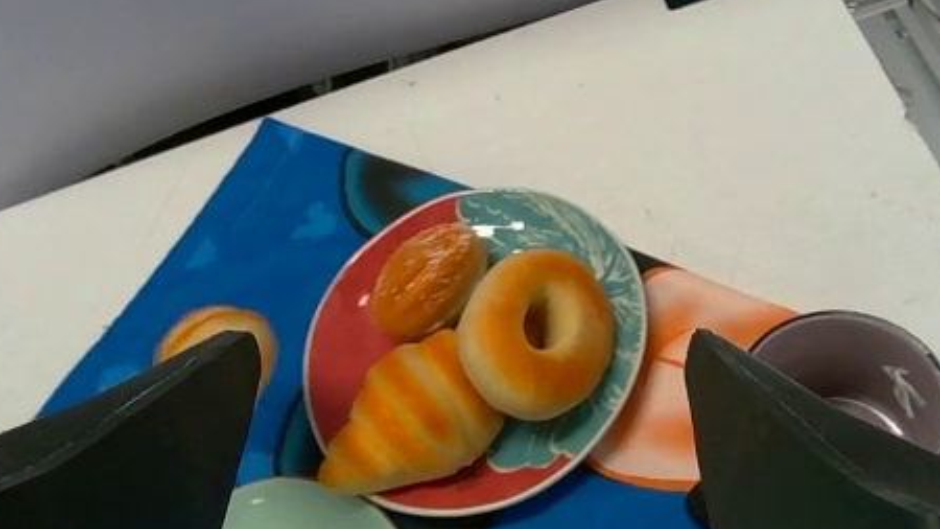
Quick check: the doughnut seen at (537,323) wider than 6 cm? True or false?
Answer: True
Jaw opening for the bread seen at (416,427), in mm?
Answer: 66 mm
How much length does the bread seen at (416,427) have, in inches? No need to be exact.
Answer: 4 in
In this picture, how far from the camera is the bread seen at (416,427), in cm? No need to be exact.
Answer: 43 cm
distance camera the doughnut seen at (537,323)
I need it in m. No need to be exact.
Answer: 0.44 m
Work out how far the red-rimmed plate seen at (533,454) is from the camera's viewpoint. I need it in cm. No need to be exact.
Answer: 45 cm
